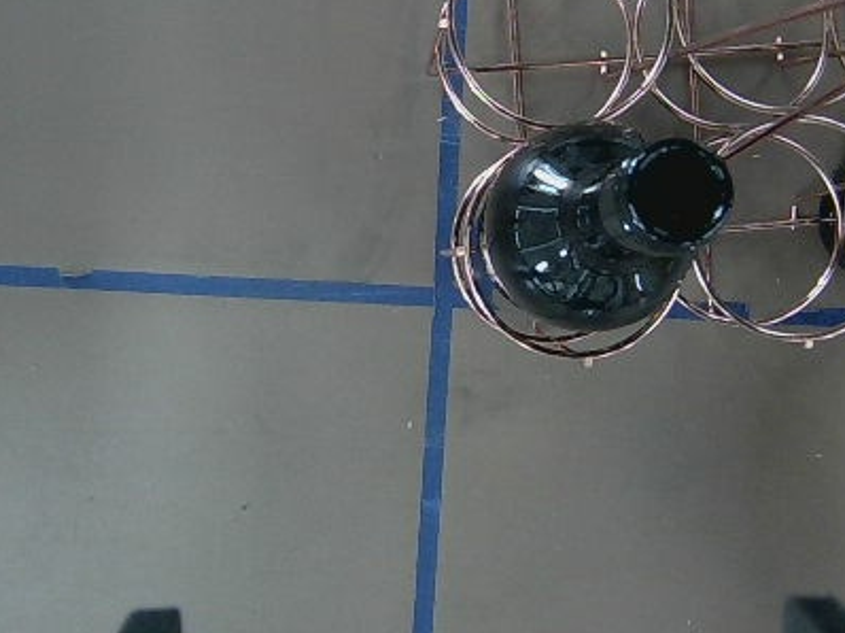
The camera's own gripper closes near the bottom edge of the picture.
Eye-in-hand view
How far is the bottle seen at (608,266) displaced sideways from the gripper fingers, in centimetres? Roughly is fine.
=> 5 centimetres to the right, approximately.
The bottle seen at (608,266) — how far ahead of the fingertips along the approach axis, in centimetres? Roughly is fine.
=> 15 centimetres more.
